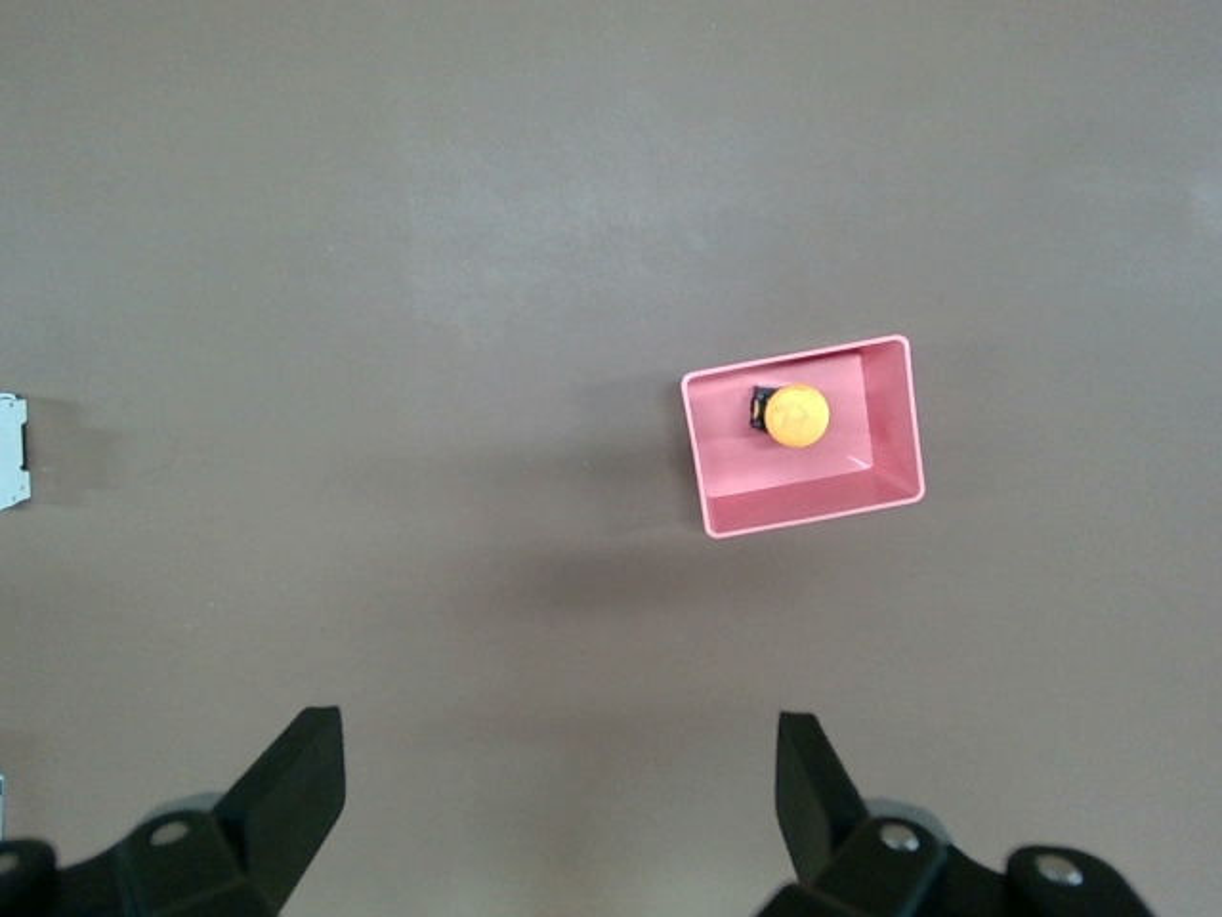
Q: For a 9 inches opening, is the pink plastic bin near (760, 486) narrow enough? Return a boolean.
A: True
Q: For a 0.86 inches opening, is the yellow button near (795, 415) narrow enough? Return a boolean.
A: False
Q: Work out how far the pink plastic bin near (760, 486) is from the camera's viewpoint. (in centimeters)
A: 54.0 centimeters, roughly.
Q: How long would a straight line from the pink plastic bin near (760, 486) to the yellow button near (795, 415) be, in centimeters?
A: I get 10.1 centimeters.
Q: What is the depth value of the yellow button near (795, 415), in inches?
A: Its depth is about 17.7 inches.
